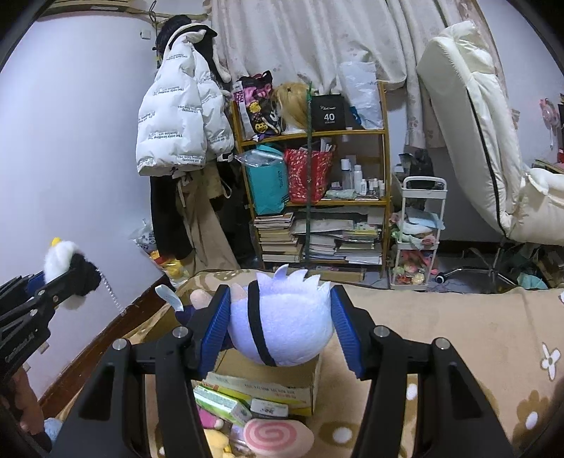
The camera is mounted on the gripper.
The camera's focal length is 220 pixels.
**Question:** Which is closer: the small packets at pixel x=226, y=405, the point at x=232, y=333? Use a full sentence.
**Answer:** Measured from the camera, the closer of the small packets at pixel x=226, y=405 and the point at x=232, y=333 is the point at x=232, y=333.

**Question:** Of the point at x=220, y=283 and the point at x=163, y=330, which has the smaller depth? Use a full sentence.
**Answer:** From the camera's viewpoint, the closer of the point at x=220, y=283 and the point at x=163, y=330 is the point at x=163, y=330.

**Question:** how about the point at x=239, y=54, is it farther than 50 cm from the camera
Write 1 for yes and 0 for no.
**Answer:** 1

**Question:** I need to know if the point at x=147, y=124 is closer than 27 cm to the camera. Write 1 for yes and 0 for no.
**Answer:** 0

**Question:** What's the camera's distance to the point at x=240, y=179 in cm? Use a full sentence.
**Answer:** The distance from the camera to the point at x=240, y=179 is 120.8 cm.

